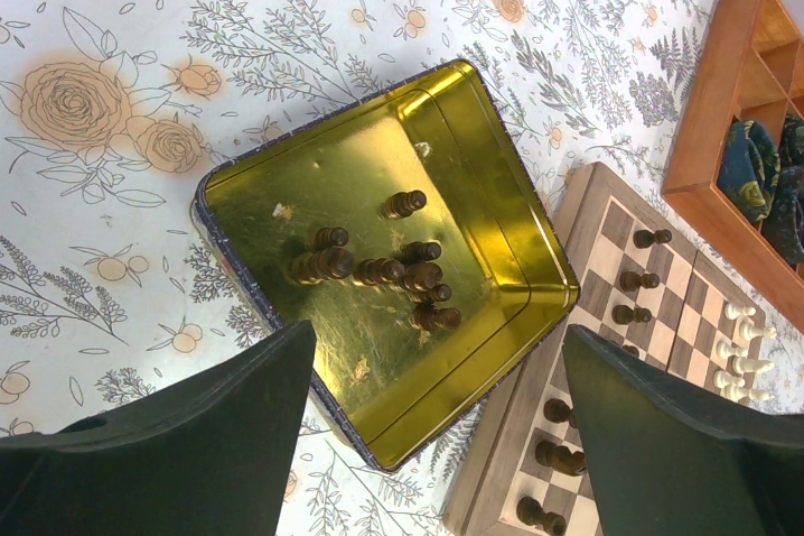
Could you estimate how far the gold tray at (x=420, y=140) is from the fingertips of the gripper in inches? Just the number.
7.5
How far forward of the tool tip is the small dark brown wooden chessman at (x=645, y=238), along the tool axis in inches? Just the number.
7.3
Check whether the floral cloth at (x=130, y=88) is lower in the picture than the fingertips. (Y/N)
N.
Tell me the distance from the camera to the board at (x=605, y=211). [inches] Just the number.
14.7
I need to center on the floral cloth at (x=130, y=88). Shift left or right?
left
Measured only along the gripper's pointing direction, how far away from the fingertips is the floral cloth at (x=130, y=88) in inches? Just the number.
5.4
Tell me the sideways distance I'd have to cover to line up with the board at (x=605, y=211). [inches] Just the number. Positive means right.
4.9
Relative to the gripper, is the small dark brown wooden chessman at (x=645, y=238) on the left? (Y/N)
N.
